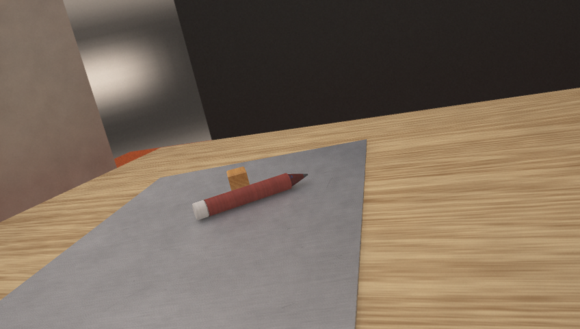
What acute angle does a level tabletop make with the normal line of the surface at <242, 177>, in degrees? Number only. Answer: 1
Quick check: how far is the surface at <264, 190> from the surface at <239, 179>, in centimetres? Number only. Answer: 4.7
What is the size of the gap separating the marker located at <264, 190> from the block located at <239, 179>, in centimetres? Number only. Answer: 2.8
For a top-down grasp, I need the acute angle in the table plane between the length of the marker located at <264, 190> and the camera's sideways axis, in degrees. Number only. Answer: 21
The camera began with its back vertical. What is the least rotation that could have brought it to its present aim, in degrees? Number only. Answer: 14
